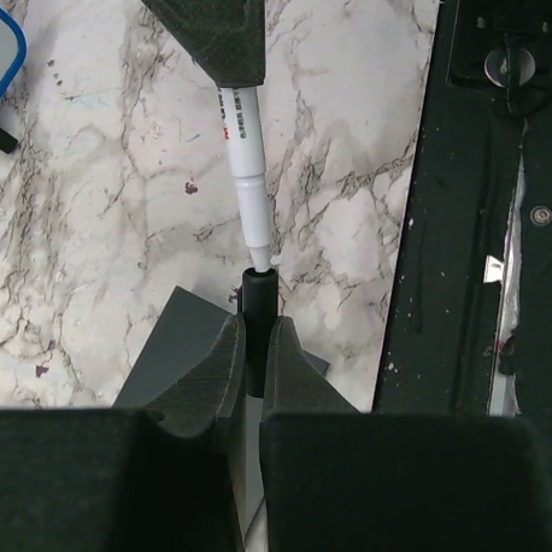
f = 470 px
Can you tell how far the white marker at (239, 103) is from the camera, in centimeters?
I'd say 11.9cm.
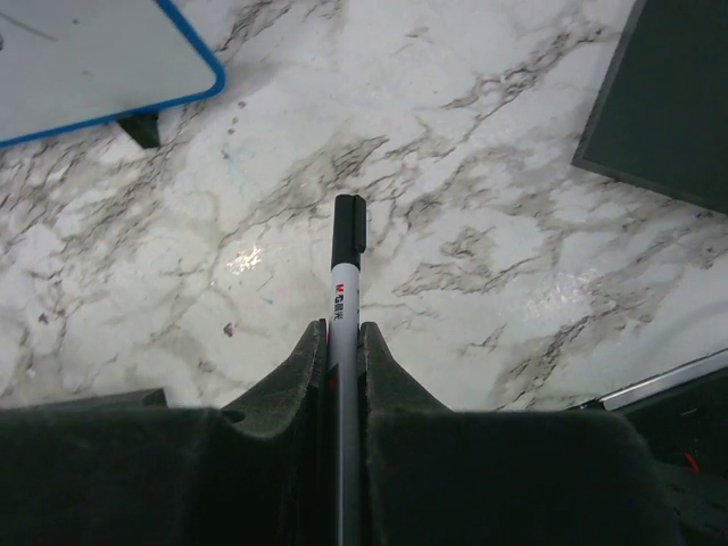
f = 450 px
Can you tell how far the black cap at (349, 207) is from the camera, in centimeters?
I'd say 17.7cm.
